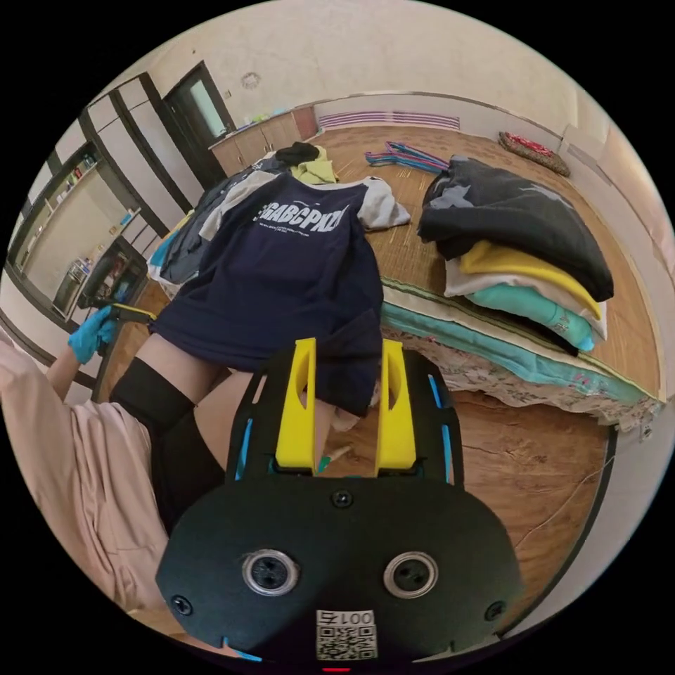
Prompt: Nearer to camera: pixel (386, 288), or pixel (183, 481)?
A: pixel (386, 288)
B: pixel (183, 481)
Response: B

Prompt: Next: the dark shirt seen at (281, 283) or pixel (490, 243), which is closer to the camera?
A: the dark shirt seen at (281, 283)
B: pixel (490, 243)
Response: B

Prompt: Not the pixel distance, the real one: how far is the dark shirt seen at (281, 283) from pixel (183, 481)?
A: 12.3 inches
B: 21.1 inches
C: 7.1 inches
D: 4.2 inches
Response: A

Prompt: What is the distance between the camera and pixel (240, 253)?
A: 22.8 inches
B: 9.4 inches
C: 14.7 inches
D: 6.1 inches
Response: C

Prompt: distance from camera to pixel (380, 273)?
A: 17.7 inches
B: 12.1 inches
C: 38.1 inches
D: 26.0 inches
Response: B

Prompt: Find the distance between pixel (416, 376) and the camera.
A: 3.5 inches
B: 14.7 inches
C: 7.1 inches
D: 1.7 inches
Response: A

